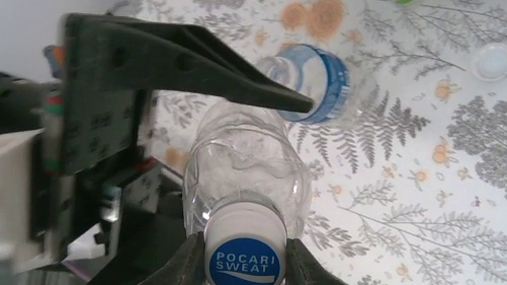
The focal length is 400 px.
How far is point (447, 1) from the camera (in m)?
0.36
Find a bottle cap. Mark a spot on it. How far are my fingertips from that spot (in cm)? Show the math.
Where the fingertips would meet: at (248, 244), depth ~ 14.9 cm
Bottle cap: at (245, 234), depth ~ 13.1 cm
Forward = object depth - fingertip depth = 13.1 - 14.9 = -1.8 cm
Right of the fingertips ~ -0.1 cm
Down from the fingertips ~ -0.5 cm
Distance = sqrt(forward**2 + right**2 + down**2) = sqrt((-1.8)**2 + (-0.1)**2 + (-0.5)**2) = 1.9 cm
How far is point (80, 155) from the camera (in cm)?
16.4
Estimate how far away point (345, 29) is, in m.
0.42
